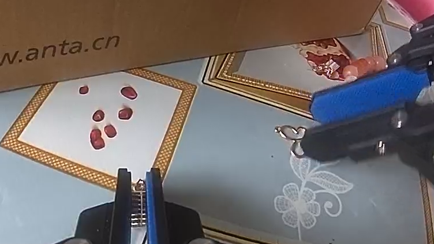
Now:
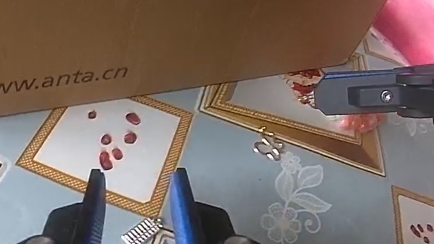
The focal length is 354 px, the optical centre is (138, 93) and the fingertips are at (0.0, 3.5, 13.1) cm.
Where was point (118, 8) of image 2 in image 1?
out of view
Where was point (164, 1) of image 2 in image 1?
out of view
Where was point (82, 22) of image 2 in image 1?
out of view
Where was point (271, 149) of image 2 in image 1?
[285, 123]
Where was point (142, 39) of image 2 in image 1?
[131, 2]
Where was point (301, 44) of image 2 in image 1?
[311, 10]
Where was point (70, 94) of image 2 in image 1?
[58, 67]
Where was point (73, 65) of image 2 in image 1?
[58, 34]
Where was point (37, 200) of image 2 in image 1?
[20, 182]
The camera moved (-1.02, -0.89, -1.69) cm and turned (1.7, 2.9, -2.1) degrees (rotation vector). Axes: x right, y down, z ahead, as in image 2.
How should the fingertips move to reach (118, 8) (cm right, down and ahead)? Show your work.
In image 1: out of view, so can't triangulate
Estimated depth ≈ 14.2 cm
Right of the camera = (x − centre x) × depth ÷ focal length = (118 − 138) × 14.2 ÷ 354 = -0.8 cm
Down from the camera = (y − centre y) × depth ÷ focal length = (8 − 93) × 14.2 ÷ 354 = -3.4 cm
Offset = (right, down, depth) − fingertips = (-0.8, -3.4, 14.2) − (0.0, 3.5, 13.1) = (-0.8, -6.9, 1.1) cm
Between the fingers? no
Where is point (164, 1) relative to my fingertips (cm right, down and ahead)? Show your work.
In image 1: out of view, so can't triangulate
Estimated depth ≈ 14.8 cm
Right of the camera = (x − centre x) × depth ÷ focal length = (164 − 138) × 14.8 ÷ 354 = 1.1 cm
Down from the camera = (y − centre y) × depth ÷ focal length = (1 − 93) × 14.8 ÷ 354 = -3.8 cm
Offset = (right, down, depth) − fingertips = (1.1, -3.8, 14.8) − (0.0, 3.5, 13.1) = (1.1, -7.3, 1.7) cm
Between the fingers? no
